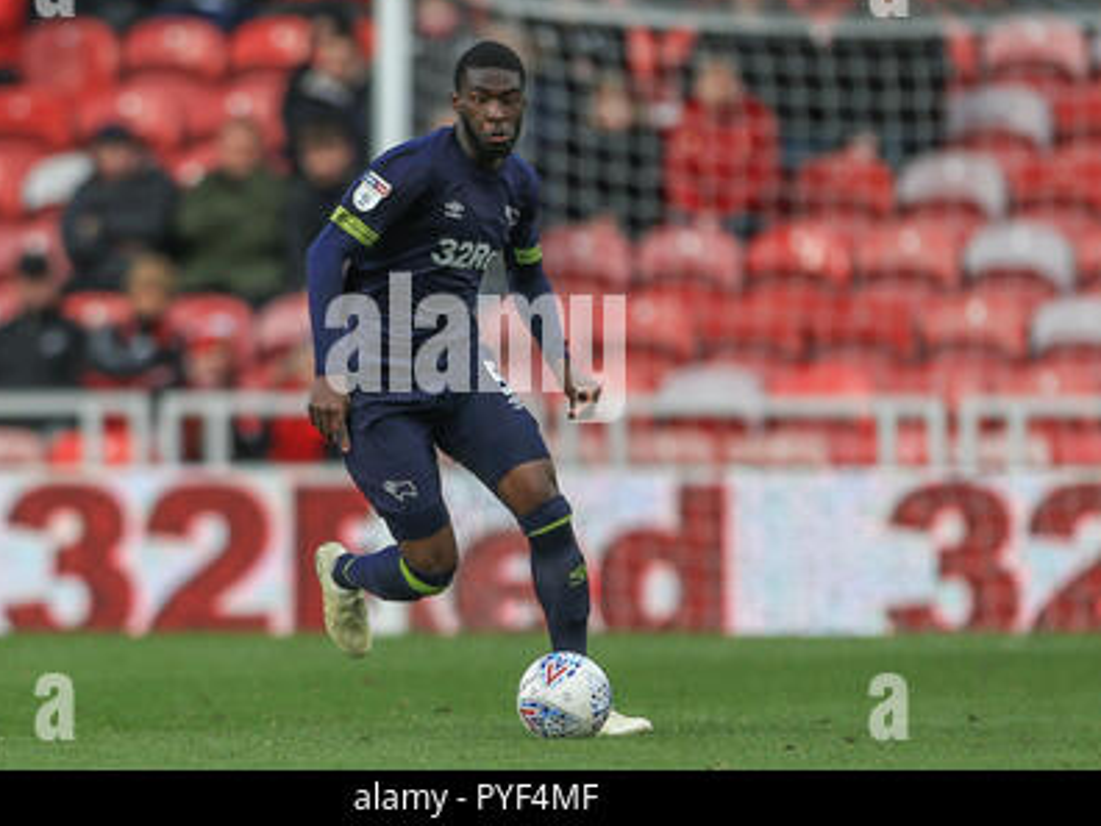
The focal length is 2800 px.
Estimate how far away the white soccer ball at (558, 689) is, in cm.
822.7
